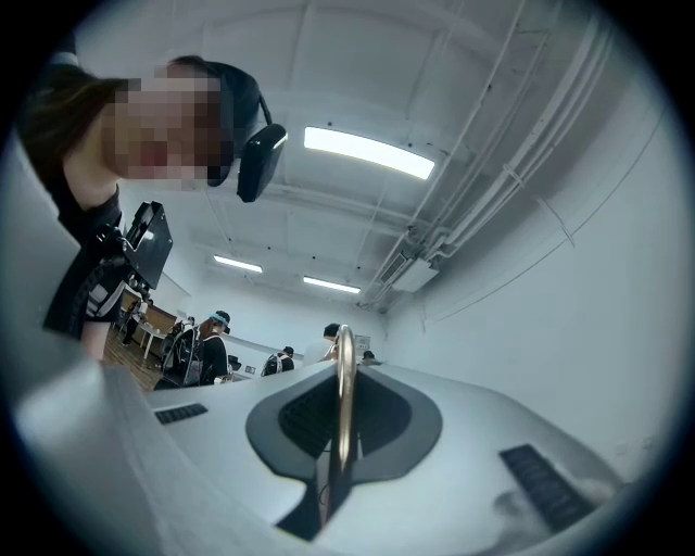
From the lens, pixel [303, 160] is about 1.88m away.
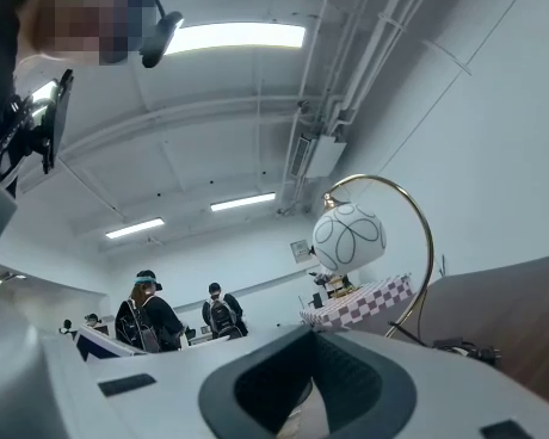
From the lens, pixel [240, 227] is about 4.46m away.
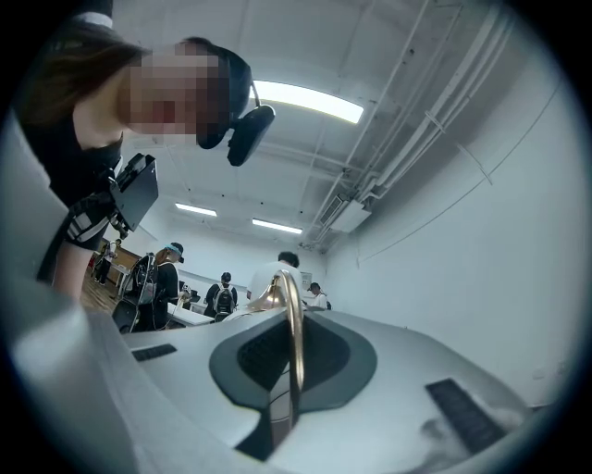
From the lens, pixel [203, 271] is about 3.50m away.
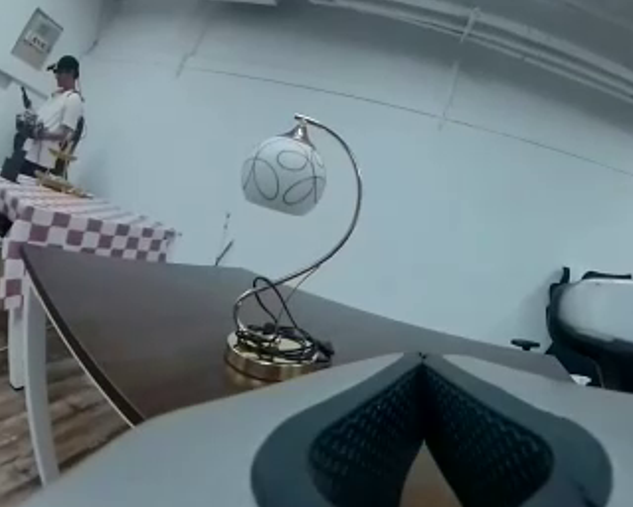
From the lens, pixel [264, 113] is about 2.37m away.
